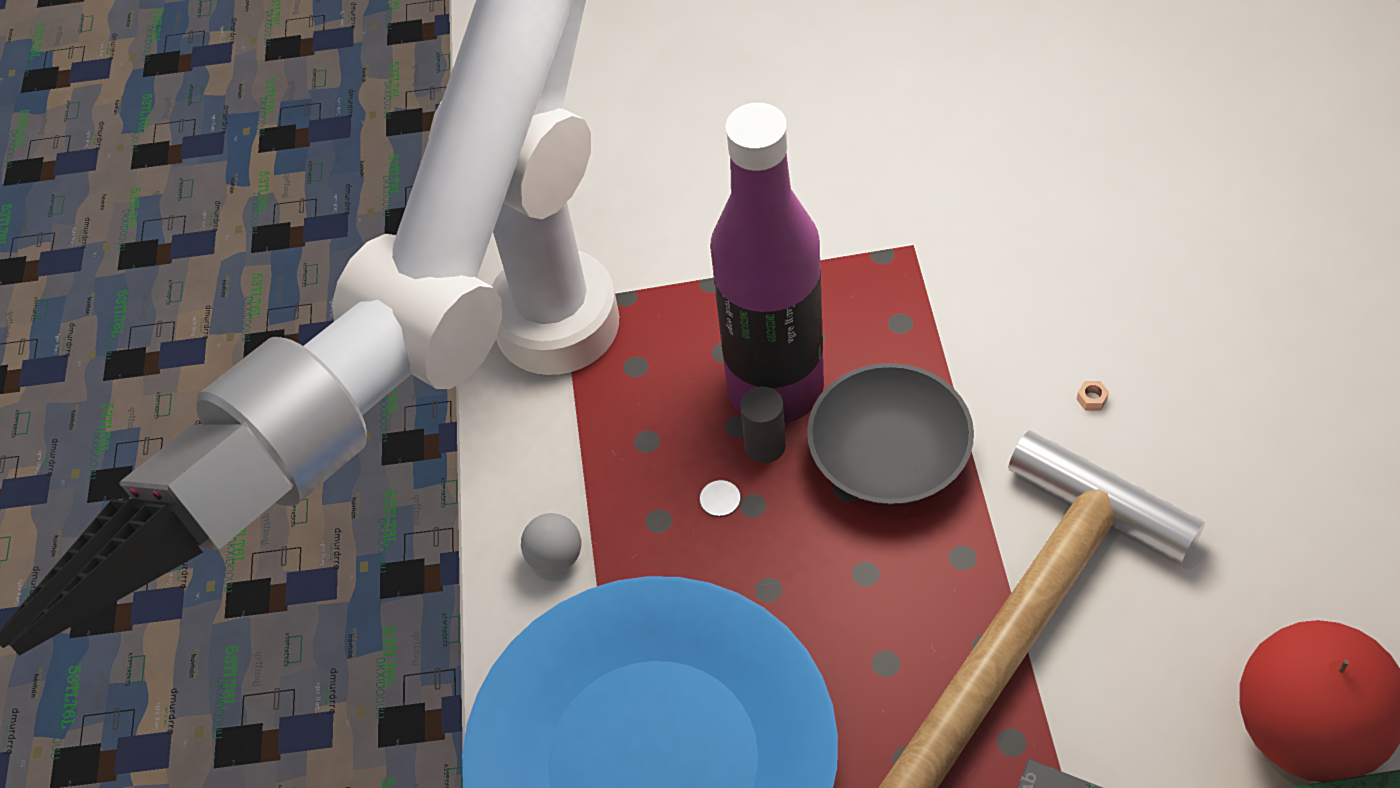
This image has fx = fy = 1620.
### Work out how far the hammer seen at (x=1039, y=593) is from the camera's viewpoint.
A) 22.5 cm B) 87.9 cm C) 44.5 cm D) 11.4 cm
B)

### How far does the ball seen at (x=551, y=543) lie from the point of view of this shot?
A) 91.5 cm B) 184.3 cm
A)

### What distance separates the hammer seen at (x=1039, y=593) from the bowl seen at (x=890, y=433)?
A) 14.1 cm B) 27.1 cm C) 7.4 cm D) 51.9 cm
A)

### Which of the bowl seen at (x=890, y=433) and the surface at (x=406, y=114) is the camera farther from?
A) the surface at (x=406, y=114) B) the bowl seen at (x=890, y=433)
A)

### Determine whether the surface at (x=68, y=625) or the coin seen at (x=720, y=498) is closer to the camera.
A) the coin seen at (x=720, y=498) B) the surface at (x=68, y=625)
B)

### Along the viewing direction, how far away is the surface at (x=567, y=785)?
A) 86.3 cm B) 46.6 cm C) 25.1 cm D) 160.0 cm
A)

### Is the surface at (x=645, y=2) less than 200 cm from the camera?
A) No B) Yes
B)

